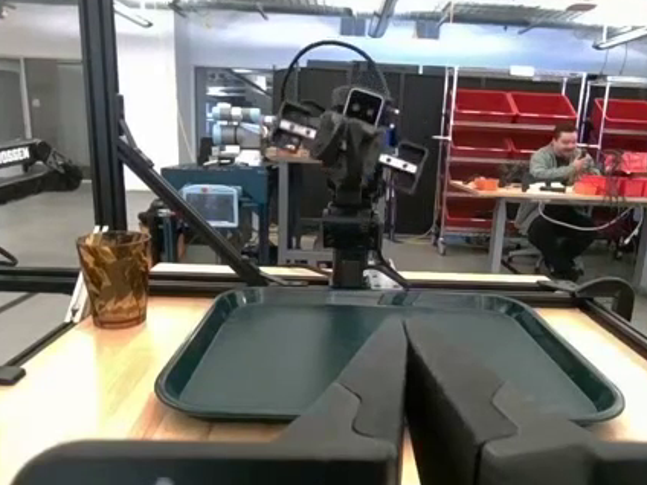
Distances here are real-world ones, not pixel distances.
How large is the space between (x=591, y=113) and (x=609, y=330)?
401.1cm

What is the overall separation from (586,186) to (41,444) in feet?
11.419

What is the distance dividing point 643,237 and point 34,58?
565.9 centimetres

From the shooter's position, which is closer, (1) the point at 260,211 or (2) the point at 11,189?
(2) the point at 11,189

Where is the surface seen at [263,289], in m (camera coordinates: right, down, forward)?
(-0.086, 0.068, 0.720)

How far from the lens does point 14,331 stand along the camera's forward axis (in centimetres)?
270.8

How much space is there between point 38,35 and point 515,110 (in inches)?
178.08

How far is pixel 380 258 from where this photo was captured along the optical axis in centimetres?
78.0

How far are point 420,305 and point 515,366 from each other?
201 millimetres

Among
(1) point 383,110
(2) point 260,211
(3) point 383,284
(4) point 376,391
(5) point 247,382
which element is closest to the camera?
(4) point 376,391

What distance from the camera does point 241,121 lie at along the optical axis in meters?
2.946

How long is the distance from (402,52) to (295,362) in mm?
5131

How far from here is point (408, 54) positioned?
5130mm

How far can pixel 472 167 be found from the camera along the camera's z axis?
405.0 centimetres

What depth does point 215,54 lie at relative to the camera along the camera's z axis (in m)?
5.155

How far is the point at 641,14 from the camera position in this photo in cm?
448.3

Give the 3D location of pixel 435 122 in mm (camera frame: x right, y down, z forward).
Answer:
(969, -1028, 4197)

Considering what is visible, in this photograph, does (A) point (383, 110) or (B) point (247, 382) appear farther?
(A) point (383, 110)

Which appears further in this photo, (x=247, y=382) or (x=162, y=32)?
(x=162, y=32)

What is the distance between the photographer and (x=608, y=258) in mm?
4147

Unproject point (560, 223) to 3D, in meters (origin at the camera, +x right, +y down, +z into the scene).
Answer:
(1.714, -0.138, 3.445)

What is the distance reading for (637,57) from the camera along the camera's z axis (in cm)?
487.4

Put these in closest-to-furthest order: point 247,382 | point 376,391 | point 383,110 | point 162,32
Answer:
point 376,391 → point 247,382 → point 383,110 → point 162,32
